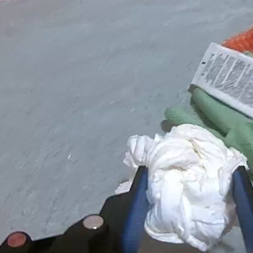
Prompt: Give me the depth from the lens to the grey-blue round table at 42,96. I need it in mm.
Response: The distance between the lens and the grey-blue round table at 42,96 is 300 millimeters.

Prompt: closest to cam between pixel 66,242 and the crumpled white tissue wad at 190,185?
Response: Of pixel 66,242 and the crumpled white tissue wad at 190,185, the shallower in depth is pixel 66,242.

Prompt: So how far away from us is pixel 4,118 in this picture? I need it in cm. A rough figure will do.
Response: The camera sees pixel 4,118 at a depth of 29 centimeters.

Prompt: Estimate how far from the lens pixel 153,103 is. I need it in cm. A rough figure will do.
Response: Pixel 153,103 is at a depth of 26 centimeters.

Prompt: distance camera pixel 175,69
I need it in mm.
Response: The distance from the camera to pixel 175,69 is 294 millimeters.

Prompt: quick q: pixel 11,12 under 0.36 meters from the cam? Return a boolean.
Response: False

